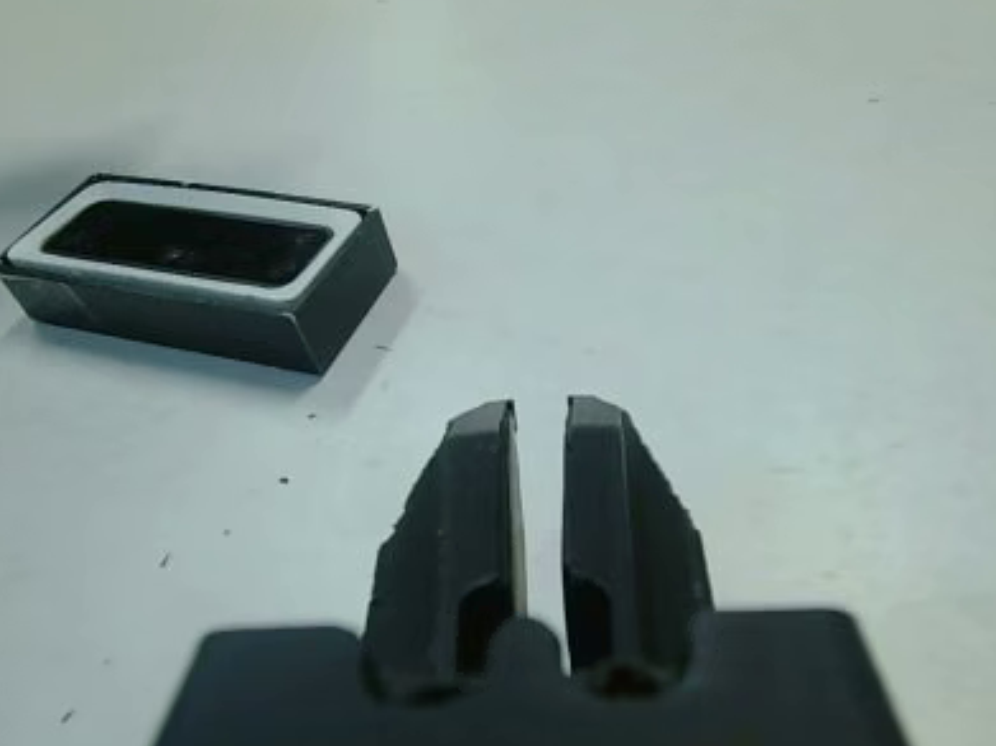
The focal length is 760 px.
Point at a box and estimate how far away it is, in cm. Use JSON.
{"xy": [194, 271], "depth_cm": 20.6}
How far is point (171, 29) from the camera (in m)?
0.377
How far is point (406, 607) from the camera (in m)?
0.078
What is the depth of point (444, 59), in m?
0.320
